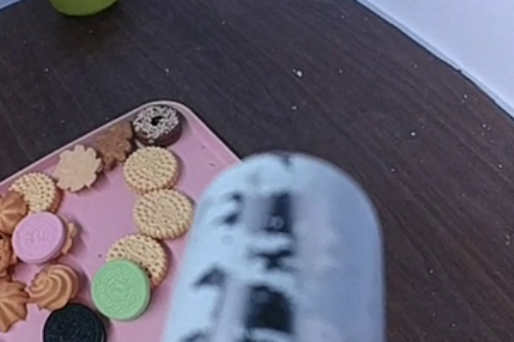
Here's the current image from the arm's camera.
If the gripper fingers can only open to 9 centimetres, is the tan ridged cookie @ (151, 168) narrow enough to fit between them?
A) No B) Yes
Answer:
B)
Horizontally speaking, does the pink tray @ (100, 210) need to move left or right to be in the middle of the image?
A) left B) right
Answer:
B)
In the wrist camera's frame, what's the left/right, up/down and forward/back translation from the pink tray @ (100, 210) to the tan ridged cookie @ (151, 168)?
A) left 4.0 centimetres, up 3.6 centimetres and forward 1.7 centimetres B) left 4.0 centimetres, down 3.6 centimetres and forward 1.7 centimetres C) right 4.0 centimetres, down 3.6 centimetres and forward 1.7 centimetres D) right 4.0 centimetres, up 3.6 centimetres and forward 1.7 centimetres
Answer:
D)
